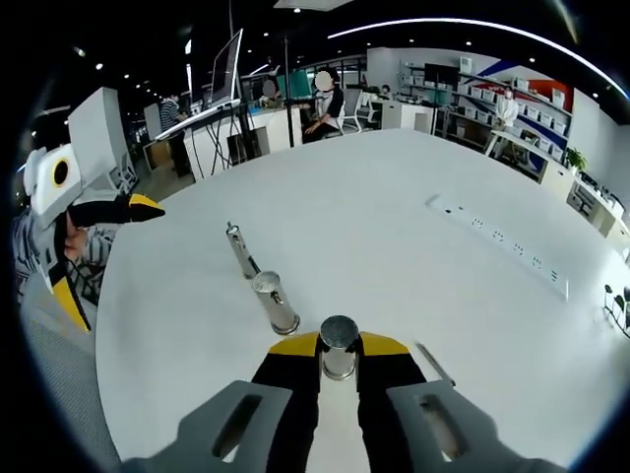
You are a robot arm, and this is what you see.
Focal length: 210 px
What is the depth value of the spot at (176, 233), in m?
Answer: Approx. 0.289 meters
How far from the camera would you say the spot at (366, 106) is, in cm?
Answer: Approx. 310.1 centimeters
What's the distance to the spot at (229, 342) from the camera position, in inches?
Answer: Approx. 6.3 inches
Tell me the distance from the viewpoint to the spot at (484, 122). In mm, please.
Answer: Approx. 3121 millimeters
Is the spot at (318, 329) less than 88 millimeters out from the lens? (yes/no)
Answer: No
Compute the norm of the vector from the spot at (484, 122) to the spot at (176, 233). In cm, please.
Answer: Approx. 545.2 centimeters
